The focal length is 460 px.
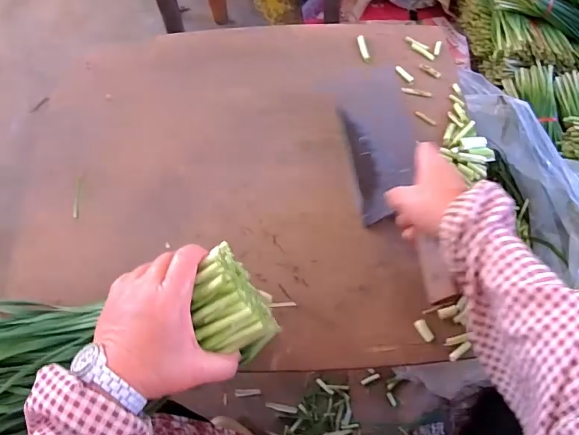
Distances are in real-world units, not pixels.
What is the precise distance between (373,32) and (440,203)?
333 millimetres

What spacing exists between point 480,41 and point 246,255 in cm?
83.7

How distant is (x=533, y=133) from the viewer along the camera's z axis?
2.219 feet

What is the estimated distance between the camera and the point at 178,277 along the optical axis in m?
0.34

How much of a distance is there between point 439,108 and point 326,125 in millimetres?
149

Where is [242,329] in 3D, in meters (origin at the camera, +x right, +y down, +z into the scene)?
(-0.036, 0.085, 0.343)

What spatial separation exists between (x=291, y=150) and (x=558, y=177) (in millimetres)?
440

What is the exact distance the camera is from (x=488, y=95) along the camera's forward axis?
74.1cm

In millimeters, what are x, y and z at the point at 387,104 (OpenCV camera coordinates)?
(123, -143, 561)

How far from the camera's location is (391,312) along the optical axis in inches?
17.95

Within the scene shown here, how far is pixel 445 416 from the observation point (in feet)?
2.49

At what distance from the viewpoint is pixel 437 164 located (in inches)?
16.94

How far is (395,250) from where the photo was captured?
487 mm

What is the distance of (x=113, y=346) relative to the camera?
30.9 cm

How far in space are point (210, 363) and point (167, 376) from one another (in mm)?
38

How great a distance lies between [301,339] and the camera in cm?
44.9

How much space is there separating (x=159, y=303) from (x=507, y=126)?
655 millimetres

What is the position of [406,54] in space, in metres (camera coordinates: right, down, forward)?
(0.163, -0.228, 0.601)
